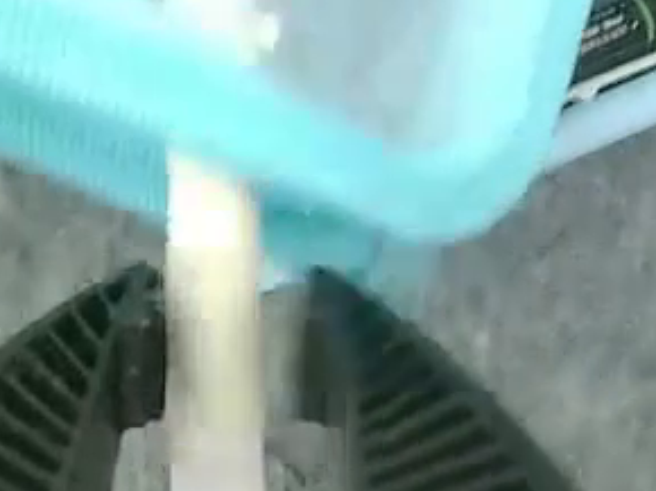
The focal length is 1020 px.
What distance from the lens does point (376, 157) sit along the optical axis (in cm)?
13.1

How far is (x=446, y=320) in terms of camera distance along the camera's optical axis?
9.43 inches

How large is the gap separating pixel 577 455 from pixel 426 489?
165 mm

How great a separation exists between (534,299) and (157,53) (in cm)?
14.3

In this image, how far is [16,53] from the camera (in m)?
0.116

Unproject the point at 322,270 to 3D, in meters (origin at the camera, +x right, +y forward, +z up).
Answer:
(-0.001, 0.133, -0.003)

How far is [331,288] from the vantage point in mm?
128

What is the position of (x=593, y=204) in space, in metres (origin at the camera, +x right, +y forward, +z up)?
(0.060, 0.237, 0.010)

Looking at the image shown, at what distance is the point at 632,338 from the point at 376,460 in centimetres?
16.0

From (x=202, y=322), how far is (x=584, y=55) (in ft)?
0.426

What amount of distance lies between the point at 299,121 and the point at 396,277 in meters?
0.114

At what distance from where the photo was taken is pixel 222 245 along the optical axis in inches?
4.80

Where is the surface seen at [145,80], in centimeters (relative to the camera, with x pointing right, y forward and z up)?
(-2.2, 11.9, 2.0)

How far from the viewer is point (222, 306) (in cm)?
12.3

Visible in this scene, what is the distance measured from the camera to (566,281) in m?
0.241

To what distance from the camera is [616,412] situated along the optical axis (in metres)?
0.251

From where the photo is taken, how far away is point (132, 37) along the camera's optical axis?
119 millimetres
